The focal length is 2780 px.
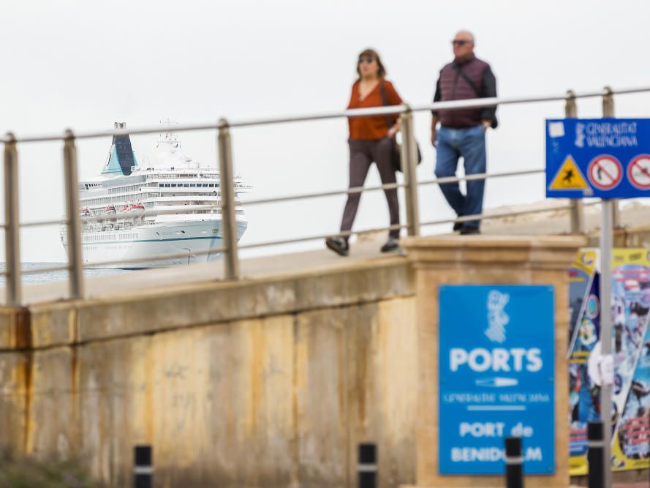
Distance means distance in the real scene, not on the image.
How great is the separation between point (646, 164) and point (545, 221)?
678cm

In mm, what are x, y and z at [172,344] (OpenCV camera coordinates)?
(-1027, 678, 18654)

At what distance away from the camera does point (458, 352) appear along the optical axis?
19.8m

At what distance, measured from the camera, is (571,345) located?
2254cm

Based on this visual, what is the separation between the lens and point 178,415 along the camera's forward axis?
738 inches

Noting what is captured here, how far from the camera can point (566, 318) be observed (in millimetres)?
20160

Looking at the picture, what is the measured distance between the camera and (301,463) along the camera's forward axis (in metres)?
19.6

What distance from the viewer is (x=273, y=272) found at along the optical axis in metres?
20.1

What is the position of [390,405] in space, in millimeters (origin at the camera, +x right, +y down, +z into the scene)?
(475, 1168, 20064)

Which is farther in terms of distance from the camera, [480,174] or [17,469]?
[480,174]

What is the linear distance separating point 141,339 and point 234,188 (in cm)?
163

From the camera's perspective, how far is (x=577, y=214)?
2318 centimetres

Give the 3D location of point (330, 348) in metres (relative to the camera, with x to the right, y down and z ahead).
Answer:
(0.04, 0.74, 19.72)

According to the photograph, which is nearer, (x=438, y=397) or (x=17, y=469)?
(x=17, y=469)

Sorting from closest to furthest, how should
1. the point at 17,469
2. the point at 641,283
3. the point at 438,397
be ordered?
1. the point at 17,469
2. the point at 438,397
3. the point at 641,283

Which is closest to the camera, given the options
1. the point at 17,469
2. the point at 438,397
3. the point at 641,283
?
the point at 17,469

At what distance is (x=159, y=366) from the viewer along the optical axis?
733 inches

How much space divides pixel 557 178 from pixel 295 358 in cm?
223

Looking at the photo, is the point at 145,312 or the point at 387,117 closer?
the point at 145,312

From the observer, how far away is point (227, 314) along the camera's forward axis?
19.0m

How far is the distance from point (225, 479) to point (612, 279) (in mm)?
5325

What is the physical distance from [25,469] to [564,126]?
4.98 meters

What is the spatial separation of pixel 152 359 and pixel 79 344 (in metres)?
0.70
